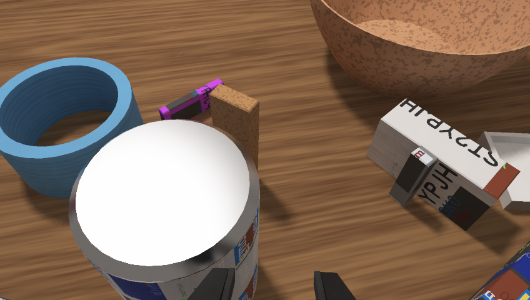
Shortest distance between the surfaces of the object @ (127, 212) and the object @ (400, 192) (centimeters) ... 10.8 centimeters
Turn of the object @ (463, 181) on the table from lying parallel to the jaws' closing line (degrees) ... 45°
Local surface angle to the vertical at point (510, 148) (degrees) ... 90°
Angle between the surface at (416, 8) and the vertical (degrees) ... 34°
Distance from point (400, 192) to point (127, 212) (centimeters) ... 19.0 centimeters
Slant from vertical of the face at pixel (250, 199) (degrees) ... 46°
